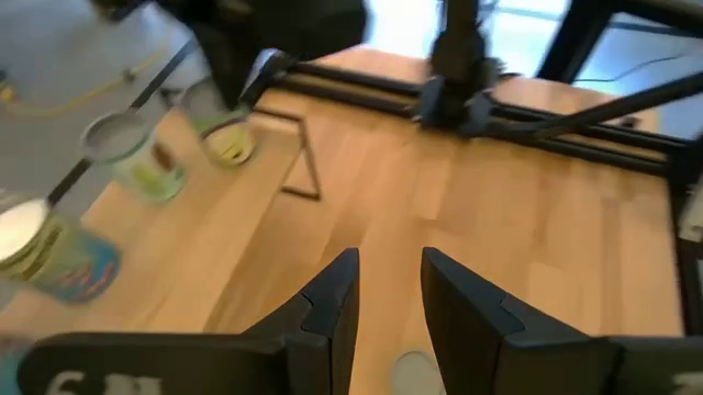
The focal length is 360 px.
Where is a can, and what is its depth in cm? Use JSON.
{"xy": [57, 258], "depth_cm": 29.5}
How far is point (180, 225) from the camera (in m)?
0.387
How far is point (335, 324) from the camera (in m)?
0.062
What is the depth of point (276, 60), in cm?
72.6
